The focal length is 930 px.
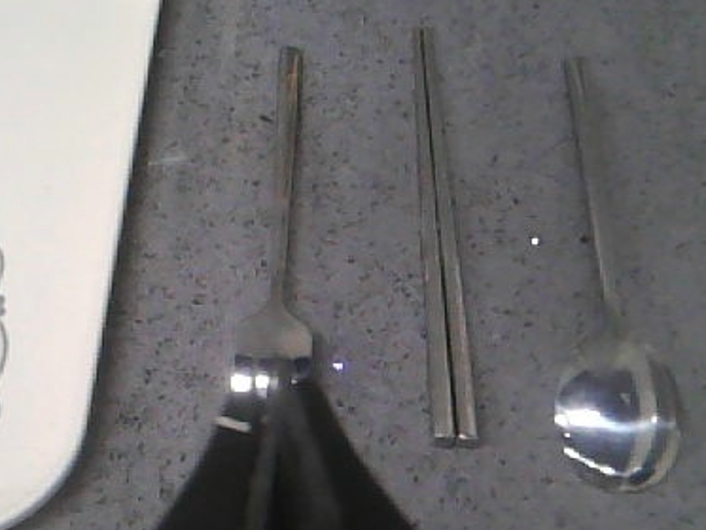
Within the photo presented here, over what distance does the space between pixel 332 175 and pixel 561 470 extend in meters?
0.130

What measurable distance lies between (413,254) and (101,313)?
109 millimetres

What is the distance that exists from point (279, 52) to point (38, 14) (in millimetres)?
105

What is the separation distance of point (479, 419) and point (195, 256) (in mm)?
108

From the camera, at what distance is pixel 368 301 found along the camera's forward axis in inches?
12.42

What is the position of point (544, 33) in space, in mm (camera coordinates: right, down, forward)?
(81, -99, 401)

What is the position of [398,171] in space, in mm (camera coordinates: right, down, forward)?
(17, -35, 350)

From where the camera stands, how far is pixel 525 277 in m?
0.327

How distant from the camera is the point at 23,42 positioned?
0.372 meters

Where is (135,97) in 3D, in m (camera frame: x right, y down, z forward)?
(-0.083, -0.064, 0.348)

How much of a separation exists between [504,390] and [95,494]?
12.8cm

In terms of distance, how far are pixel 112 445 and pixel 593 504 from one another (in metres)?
0.141

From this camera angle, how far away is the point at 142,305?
1.006 ft

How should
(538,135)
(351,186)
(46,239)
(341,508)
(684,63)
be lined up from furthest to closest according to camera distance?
1. (684,63)
2. (538,135)
3. (351,186)
4. (46,239)
5. (341,508)

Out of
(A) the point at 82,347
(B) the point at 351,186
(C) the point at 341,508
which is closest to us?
(C) the point at 341,508

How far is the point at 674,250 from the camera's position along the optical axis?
0.339m

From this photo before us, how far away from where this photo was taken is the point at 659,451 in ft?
0.966

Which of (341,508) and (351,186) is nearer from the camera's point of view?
(341,508)

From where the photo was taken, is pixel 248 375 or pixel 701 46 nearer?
pixel 248 375

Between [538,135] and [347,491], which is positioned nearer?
[347,491]

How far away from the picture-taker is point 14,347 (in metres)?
0.292

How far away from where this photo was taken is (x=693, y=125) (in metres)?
0.375

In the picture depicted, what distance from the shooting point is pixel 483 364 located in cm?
30.6
